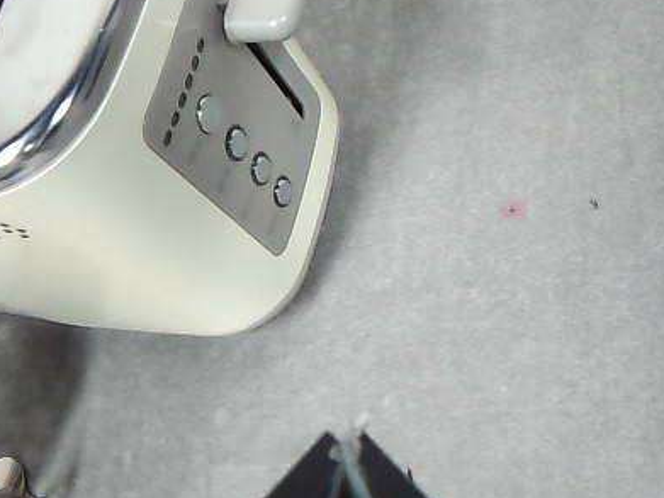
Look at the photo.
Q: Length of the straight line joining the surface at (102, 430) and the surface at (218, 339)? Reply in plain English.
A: approx 7.8 centimetres
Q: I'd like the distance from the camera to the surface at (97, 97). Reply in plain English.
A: Close to 23.8 centimetres.
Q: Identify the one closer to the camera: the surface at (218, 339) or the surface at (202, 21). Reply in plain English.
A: Should be the surface at (202, 21).
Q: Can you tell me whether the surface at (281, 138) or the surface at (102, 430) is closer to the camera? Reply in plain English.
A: That's the surface at (281, 138).
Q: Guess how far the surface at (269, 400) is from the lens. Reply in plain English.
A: 36.7 centimetres.
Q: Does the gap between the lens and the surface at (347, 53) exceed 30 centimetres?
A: yep
